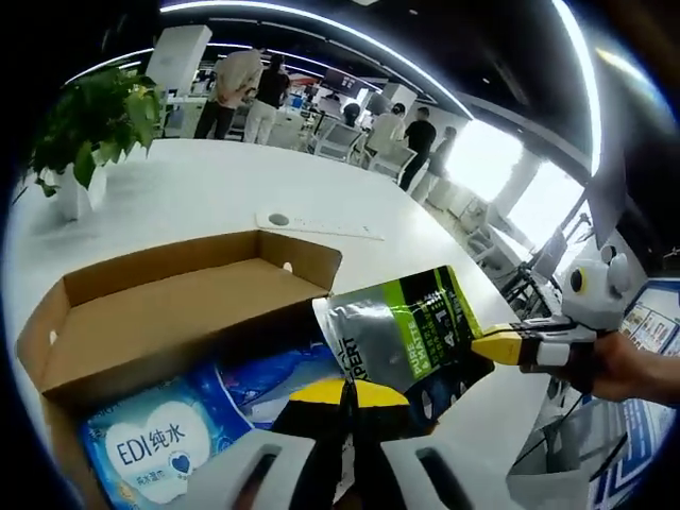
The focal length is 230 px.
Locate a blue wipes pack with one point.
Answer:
[159,446]

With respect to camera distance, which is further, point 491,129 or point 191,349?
point 491,129

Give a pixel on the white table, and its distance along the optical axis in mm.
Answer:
[211,191], 389 mm

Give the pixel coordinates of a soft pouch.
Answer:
(400,334)

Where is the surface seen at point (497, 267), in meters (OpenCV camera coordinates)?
(1.423, -0.075, 1.818)

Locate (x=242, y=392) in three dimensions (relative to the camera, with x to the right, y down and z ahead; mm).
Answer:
(-82, 90, 140)

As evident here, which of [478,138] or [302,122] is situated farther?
[478,138]

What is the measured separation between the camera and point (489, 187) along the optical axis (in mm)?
3562

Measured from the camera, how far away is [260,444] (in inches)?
1.92

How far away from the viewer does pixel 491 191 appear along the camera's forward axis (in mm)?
3532

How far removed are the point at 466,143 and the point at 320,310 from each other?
208.66 inches

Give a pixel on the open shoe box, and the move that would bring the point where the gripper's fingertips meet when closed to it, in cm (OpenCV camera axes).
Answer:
(159, 309), offset (-16.3, -2.0, 1.7)

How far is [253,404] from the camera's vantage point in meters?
0.138

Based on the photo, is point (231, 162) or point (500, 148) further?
point (500, 148)

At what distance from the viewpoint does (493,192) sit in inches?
137.86

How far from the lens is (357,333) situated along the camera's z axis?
0.127 meters

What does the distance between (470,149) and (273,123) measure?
3.975 m

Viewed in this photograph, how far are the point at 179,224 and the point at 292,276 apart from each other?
0.809 ft

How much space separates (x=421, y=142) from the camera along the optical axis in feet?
8.236

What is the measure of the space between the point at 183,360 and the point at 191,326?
0.027 m

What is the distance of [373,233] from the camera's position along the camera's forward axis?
1.746ft
